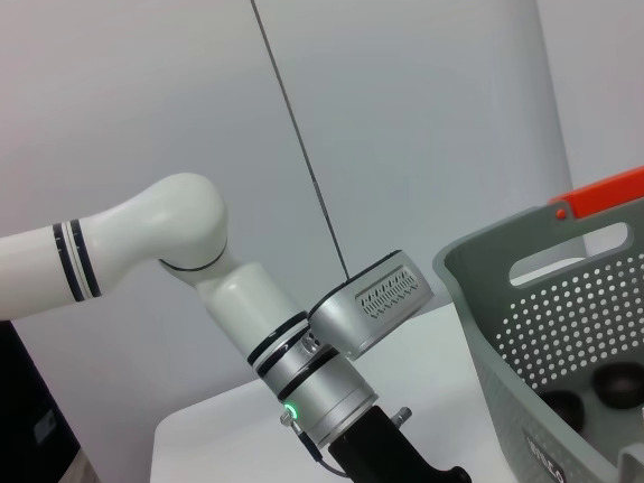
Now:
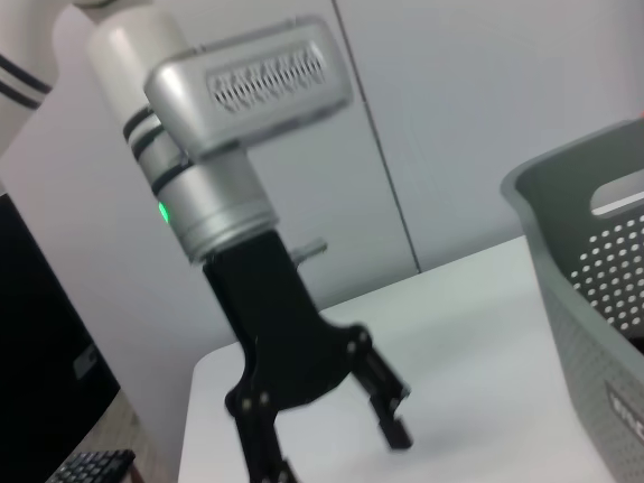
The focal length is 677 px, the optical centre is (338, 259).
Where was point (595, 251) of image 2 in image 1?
[515, 316]
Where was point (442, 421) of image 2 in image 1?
hidden
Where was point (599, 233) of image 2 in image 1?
[518, 301]
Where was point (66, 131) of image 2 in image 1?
[39, 209]
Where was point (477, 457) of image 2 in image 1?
out of view
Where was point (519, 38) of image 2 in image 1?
[449, 128]
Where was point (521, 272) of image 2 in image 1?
[458, 334]
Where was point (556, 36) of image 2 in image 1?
[480, 127]
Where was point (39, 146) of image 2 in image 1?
[13, 223]
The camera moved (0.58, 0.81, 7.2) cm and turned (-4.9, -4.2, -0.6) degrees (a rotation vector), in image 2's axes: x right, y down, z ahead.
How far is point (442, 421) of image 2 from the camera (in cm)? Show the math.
In image 1: hidden, so can't triangulate
Estimated depth: about 55.9 cm
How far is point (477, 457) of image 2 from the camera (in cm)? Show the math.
In image 1: out of view, so can't triangulate
Estimated depth: about 51.2 cm
